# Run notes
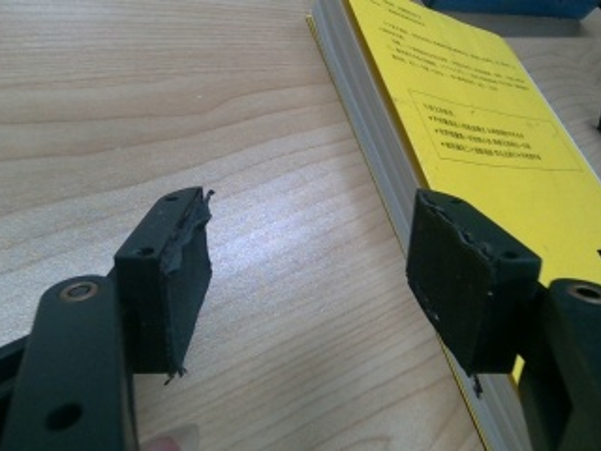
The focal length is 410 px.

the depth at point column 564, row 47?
35.6 centimeters
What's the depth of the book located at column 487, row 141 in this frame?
18.7 centimeters
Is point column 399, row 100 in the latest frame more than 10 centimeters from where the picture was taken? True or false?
true
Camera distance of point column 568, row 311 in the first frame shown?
6.5 centimeters
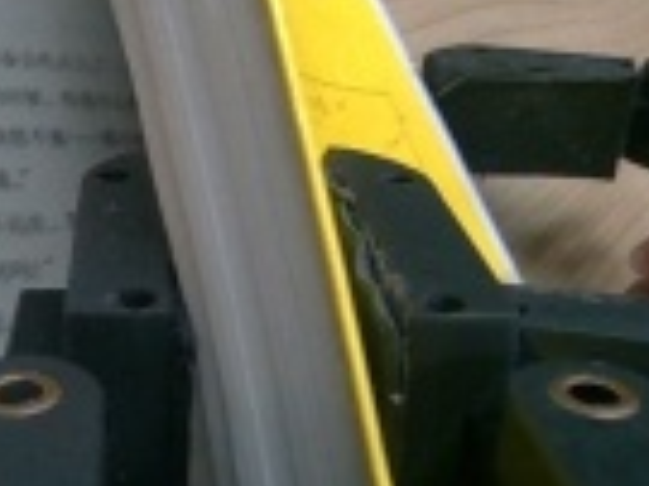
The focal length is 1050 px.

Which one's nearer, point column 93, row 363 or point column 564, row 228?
point column 93, row 363
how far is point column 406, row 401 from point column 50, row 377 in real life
2.8 centimeters
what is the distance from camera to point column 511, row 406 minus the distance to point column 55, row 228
-6.8 centimeters
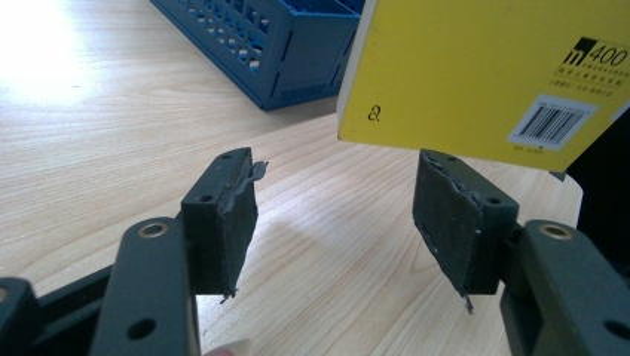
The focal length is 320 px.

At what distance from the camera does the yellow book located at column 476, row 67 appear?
15.8 centimeters
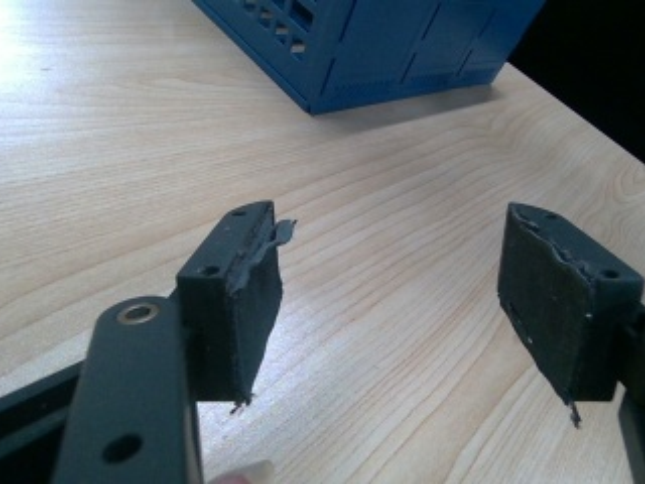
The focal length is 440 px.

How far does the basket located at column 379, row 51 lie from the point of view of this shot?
28.1 centimeters
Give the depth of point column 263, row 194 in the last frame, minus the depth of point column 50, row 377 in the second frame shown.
14.8 centimeters
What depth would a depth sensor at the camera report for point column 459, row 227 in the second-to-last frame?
8.4 centimeters
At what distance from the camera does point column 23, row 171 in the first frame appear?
10.9 centimeters
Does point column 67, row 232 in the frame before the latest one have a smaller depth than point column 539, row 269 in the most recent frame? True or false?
false
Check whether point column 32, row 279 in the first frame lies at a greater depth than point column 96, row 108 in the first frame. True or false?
false
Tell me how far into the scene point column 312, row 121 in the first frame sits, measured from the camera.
17.1 centimeters
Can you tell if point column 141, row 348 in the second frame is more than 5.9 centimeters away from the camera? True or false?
true
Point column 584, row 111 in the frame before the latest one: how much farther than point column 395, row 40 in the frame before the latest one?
2.5 centimeters
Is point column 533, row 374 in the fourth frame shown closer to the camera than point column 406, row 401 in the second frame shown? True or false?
false
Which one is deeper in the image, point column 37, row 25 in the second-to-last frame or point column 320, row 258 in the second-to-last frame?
point column 37, row 25 in the second-to-last frame
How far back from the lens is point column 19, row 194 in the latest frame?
18.1 centimeters
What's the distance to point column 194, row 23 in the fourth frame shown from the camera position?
31.2 centimeters
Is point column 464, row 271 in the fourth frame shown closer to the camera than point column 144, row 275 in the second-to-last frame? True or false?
false
